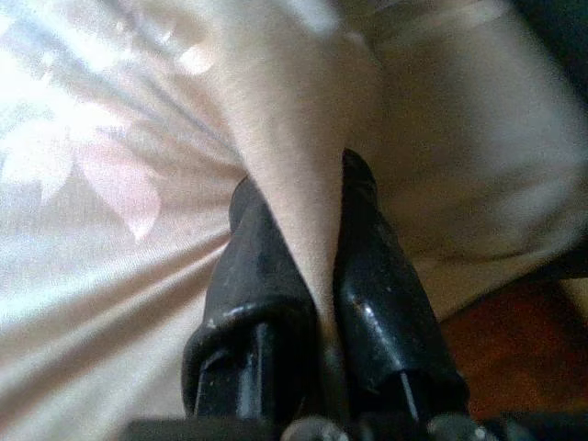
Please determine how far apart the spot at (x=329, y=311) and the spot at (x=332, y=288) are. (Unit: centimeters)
0.4 cm
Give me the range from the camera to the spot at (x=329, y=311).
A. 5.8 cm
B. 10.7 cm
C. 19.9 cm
A.
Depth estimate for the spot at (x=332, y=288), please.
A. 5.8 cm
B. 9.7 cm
A.
